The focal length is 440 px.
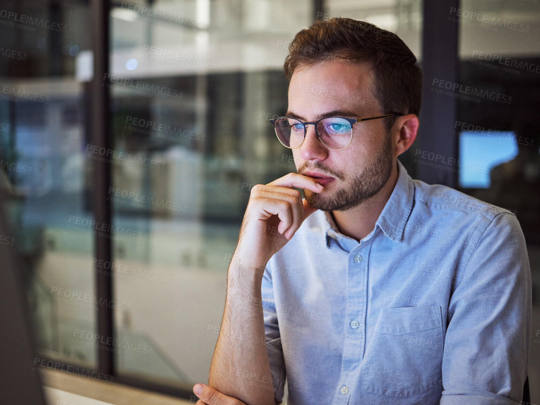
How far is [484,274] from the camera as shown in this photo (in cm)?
112

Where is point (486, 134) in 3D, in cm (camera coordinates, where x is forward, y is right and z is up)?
(215, 108, 34)

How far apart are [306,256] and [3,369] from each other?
106cm

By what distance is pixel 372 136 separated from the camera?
1.35m

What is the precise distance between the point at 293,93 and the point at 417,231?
574 mm

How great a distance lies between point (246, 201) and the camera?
3376mm

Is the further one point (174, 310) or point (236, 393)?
point (174, 310)

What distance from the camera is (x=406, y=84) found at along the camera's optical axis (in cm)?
144

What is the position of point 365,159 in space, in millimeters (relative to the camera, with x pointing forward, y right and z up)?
(1347, 296, 134)

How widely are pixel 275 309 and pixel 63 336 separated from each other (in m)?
3.07

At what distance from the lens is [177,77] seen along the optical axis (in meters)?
3.58

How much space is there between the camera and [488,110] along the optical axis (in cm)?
222

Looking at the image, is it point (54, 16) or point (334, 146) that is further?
point (54, 16)

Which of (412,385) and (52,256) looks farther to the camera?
(52,256)

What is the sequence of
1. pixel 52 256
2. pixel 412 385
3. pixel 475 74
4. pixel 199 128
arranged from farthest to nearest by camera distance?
pixel 52 256 → pixel 199 128 → pixel 475 74 → pixel 412 385

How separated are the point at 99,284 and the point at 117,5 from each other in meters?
2.36

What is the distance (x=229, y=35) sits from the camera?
3.45 metres

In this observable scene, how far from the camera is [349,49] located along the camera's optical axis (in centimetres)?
134

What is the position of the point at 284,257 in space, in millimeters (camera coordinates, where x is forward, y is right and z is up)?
(1474, 49, -187)

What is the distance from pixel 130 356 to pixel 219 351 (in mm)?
2446

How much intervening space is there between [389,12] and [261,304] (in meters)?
2.19

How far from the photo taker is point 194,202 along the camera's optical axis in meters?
3.63

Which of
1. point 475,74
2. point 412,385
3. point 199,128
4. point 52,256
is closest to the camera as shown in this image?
point 412,385
